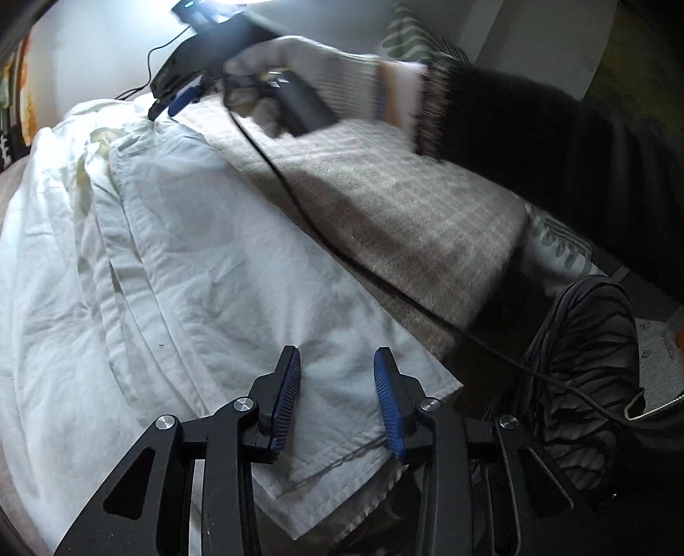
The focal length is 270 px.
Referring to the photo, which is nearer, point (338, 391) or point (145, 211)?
point (338, 391)

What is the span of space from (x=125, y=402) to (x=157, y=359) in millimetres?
27

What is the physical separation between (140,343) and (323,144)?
29.5cm

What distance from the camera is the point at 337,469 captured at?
89 mm

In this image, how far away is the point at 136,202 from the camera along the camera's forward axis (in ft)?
0.49

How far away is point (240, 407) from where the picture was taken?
0.07m

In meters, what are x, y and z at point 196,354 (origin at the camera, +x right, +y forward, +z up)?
(-0.065, 0.103, -0.034)

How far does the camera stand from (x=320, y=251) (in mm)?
161

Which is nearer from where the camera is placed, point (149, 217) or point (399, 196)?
point (149, 217)

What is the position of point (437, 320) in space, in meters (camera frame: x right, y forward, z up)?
(0.062, 0.164, -0.027)

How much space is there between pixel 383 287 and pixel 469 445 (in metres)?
0.12

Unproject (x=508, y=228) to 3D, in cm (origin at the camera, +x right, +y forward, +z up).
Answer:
(23.9, 32.6, 7.2)

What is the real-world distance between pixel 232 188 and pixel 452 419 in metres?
0.19

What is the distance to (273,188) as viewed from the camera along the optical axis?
0.20 m

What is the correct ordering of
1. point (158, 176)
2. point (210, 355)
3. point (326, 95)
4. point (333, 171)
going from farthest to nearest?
point (333, 171) > point (326, 95) > point (158, 176) > point (210, 355)

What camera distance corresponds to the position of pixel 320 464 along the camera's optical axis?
0.09 metres

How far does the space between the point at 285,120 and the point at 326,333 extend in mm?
191

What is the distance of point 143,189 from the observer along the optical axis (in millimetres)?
158

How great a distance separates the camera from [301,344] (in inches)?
4.84

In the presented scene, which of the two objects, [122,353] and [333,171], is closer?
[122,353]

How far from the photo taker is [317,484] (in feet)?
0.27

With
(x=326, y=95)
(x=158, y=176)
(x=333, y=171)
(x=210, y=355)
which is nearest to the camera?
(x=210, y=355)

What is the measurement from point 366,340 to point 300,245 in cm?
6.8
